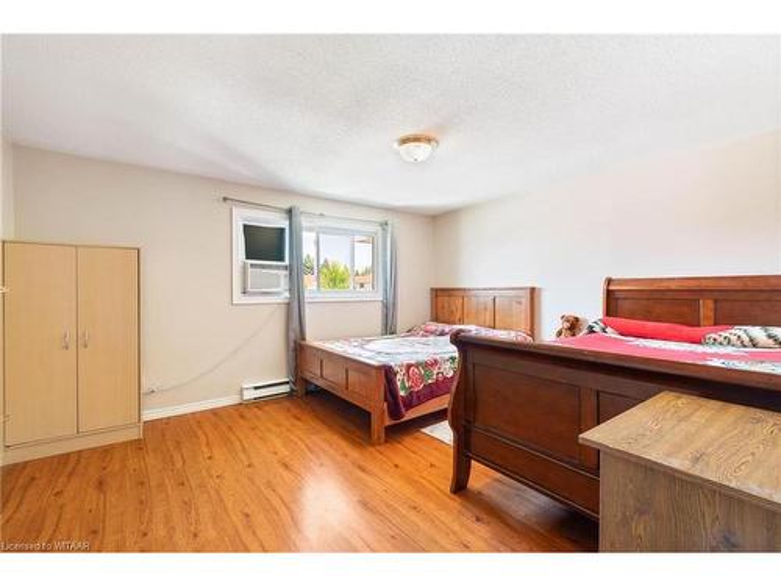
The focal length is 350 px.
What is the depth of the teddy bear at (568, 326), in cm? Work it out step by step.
Opposite edges: (558, 328), (582, 328)
Real size: about 24.1 cm
Size in pixels = 582 - 558 = 24 px
Distance from the camera = focal length * real size / size in pixels = 350 * 24.1 / 24 = 351.5 cm
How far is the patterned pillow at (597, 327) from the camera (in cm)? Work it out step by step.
Opposite edges: (581, 333), (619, 335)
Real size: about 32.4 cm
Size in pixels = sqrt((619 - 581)^2 + (335 - 333)^2) = 38 px
Distance from the camera = focal length * real size / size in pixels = 350 * 32.4 / 38 = 298.4 cm
